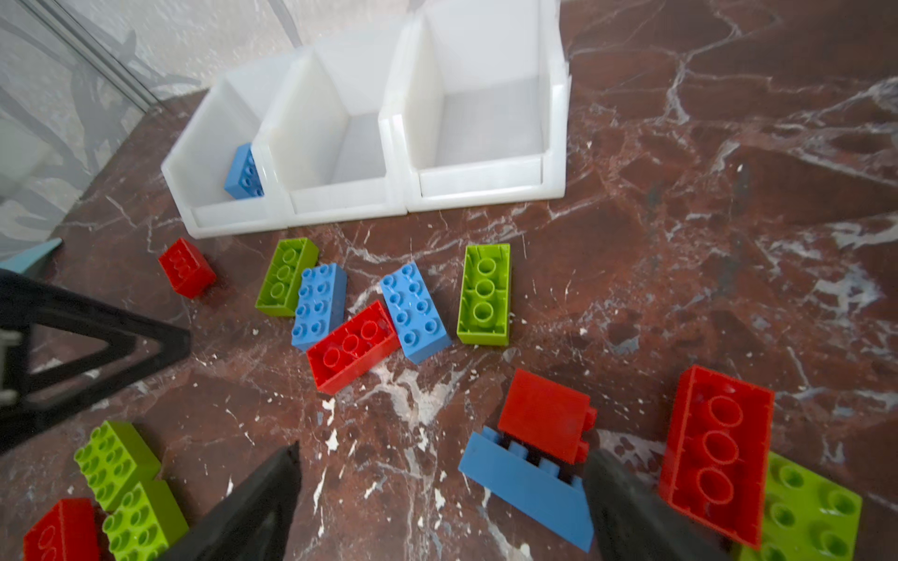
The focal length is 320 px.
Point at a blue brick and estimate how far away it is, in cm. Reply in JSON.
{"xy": [425, 340], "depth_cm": 21.3}
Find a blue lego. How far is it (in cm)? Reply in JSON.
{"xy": [528, 485], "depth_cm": 15.1}
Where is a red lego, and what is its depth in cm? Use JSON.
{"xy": [547, 412], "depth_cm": 16.3}
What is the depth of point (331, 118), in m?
0.347
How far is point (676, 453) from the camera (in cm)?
14.7
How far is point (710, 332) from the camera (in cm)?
18.5
